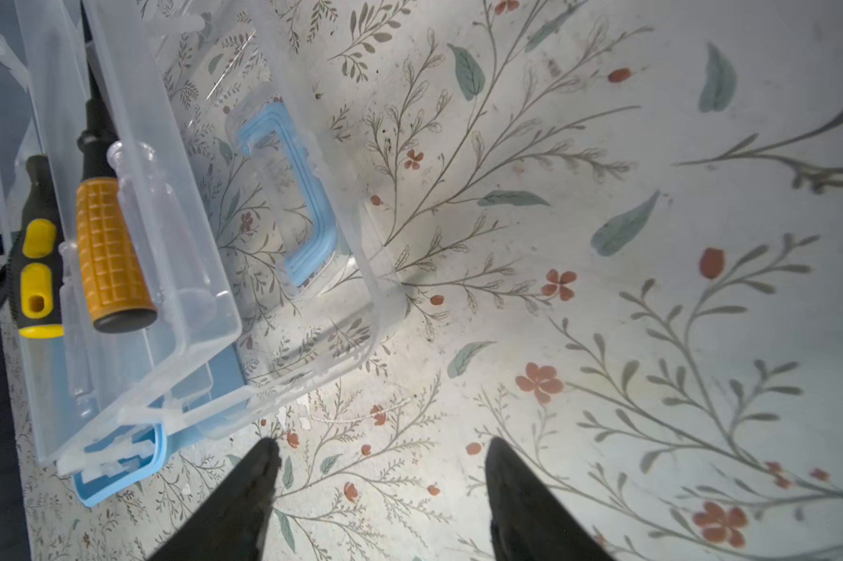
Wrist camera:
To drag a selection box from the center of the tool kit seen at [130, 314] to the center of the blue handle seen at [271, 120] in top-origin pixel coordinates, would the y displacement be negative or positive? negative
If you ran np.fliplr on the photo, which side would the blue handle seen at [271, 120] appear on, left or right? right
If arms enter from the left and right edges of the photo and the nearer arm always does the grasp, should the right arm take the tool kit seen at [130, 314]? no
After exchanging the positions of the blue handle seen at [271, 120] and the tool kit seen at [130, 314], would the camera see the tool kit seen at [130, 314] as the more distant of the two? yes
